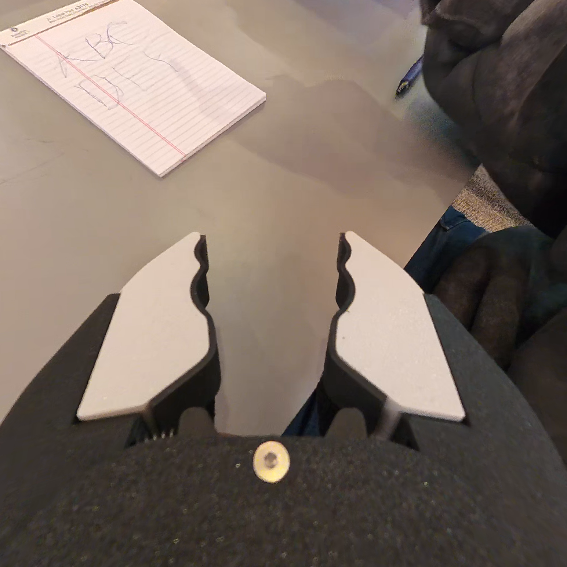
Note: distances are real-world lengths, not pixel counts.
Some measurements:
[request] I'm wondering how far point column 273, row 210 is from point column 372, row 483.
[reply] around 19.7 cm
[request] Estimate depth: point column 323, row 316.
[reply] around 20.6 cm
[request] Tell me: point column 66, row 296 or point column 338, row 181, which is nearer the camera?
[reply] point column 66, row 296
[request] What is the direct line distance between point column 323, row 316 and point column 191, row 18?
[reply] around 32.8 cm
[request] Tell me how far it is between point column 338, row 181 and point column 66, row 296.
[reply] around 21.3 cm
[request] how far away is point column 191, row 18 from the camera in this shot
[reply] around 27.7 cm
[request] Which of these two is further from the camera: point column 372, row 483, point column 273, row 210?
[reply] point column 273, row 210
[request] distance camera point column 104, row 102
[reply] around 22.7 cm
